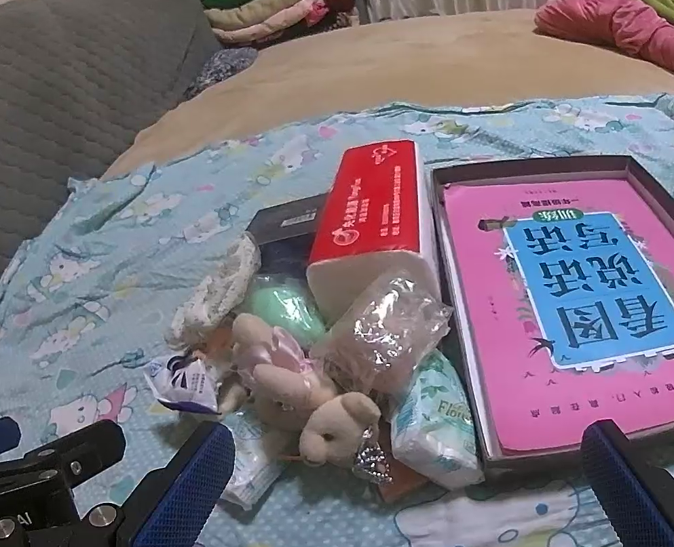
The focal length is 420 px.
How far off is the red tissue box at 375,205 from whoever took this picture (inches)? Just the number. 11.1
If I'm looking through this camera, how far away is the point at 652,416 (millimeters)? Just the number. 187
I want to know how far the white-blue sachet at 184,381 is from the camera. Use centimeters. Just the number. 24.9
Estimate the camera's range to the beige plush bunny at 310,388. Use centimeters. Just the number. 21.0
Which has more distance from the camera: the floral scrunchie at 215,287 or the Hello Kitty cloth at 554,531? floral scrunchie
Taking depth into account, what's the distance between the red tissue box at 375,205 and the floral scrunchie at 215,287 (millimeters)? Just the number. 119
